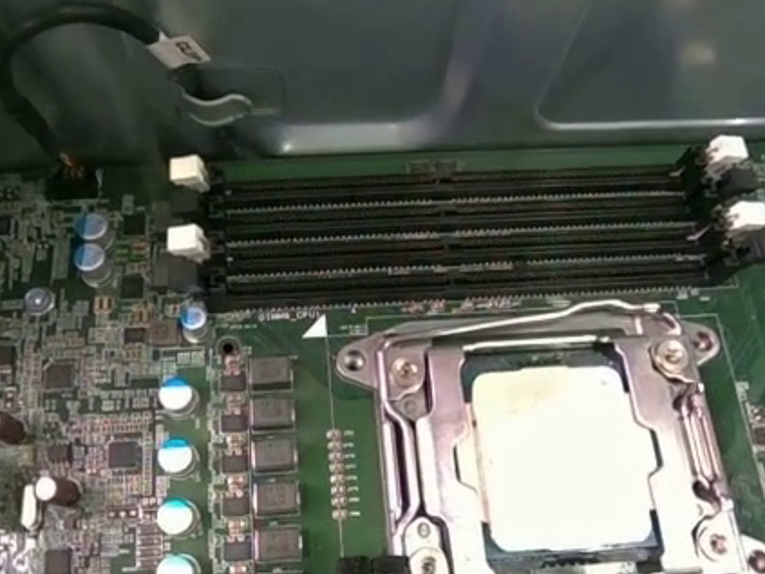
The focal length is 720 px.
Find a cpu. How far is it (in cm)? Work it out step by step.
Location: (561, 455)
Opposite edges: (554, 366), (559, 548)
Span in the image = √((559 - 554)² + (548 - 366)²) = 182 px
Real span ≈ 4.4 cm
Distance = focal length × real span / span in the image = 720 × 4.4 / 182 = 17.4 cm
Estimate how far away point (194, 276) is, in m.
0.175
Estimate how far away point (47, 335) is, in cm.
18.8
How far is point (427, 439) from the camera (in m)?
0.176
